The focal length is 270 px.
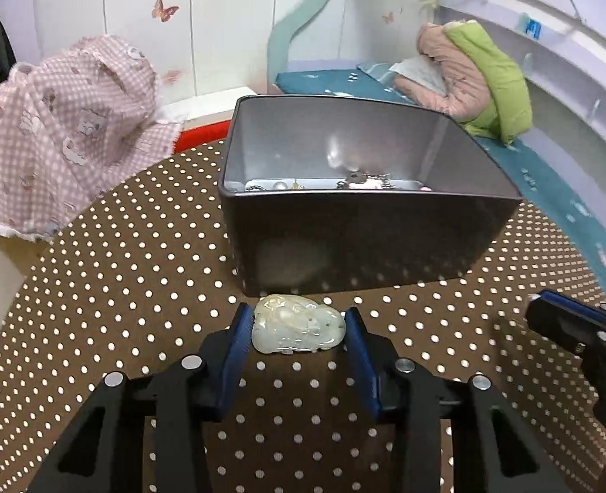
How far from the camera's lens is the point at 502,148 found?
0.943 meters

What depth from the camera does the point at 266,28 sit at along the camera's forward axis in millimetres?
979

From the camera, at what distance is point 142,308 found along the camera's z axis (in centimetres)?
12.4

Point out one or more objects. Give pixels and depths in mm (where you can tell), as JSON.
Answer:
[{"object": "pale green jade pendant", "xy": [298, 324], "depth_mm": 116}, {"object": "pink checked cloth", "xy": [50, 131]}, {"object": "round table", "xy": [124, 279], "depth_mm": 133}, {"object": "dark metal box", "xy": [363, 236], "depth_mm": 105}]

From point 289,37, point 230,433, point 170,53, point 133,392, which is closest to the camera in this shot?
point 133,392

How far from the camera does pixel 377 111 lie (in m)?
0.152

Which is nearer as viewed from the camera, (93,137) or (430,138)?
(430,138)

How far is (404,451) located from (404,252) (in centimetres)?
8.9

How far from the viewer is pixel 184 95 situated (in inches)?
42.34

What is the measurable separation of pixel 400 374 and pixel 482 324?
99mm

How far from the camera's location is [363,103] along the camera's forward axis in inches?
5.80

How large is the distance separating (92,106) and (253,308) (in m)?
0.771

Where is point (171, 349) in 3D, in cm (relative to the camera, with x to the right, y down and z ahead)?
(-6.4, 5.0, 11.3)

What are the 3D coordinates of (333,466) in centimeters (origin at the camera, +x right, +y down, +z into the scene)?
(1.3, 9.3, 8.5)

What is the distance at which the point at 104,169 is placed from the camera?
1.980 feet

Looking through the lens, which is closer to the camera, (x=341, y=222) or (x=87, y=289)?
(x=341, y=222)

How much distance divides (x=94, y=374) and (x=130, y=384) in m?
0.068

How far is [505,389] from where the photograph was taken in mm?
102
